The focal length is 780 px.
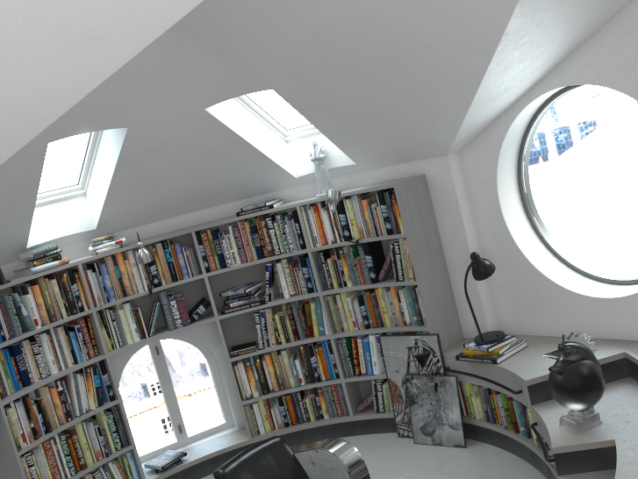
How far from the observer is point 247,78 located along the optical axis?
5205 millimetres

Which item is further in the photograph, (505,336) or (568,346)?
(505,336)

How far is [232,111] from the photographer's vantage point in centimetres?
589

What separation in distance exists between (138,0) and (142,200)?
14.1 ft

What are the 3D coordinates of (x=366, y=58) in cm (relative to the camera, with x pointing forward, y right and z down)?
(457, 28, -107)

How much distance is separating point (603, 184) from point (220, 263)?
791 inches

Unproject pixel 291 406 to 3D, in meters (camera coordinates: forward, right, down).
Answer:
(6.76, -0.23, 1.45)

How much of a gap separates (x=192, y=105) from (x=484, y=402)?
3030mm

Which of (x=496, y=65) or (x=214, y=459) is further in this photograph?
(x=214, y=459)

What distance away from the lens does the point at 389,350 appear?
6.27 meters

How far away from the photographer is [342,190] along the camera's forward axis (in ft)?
21.2

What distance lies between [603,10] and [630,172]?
20.7 meters

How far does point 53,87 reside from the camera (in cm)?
242

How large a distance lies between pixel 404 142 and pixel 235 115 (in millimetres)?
1292

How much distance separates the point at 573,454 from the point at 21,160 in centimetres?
385

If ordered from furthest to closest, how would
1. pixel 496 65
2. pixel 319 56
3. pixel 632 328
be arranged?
pixel 632 328 > pixel 319 56 > pixel 496 65

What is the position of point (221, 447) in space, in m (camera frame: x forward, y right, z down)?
(6.71, -0.83, 1.78)

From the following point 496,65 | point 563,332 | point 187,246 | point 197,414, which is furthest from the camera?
point 197,414

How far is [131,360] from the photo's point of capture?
1251 inches

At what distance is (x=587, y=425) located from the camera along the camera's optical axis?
444 cm

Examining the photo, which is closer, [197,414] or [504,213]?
[504,213]

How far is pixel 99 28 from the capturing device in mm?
2259

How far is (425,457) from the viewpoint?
19.3ft
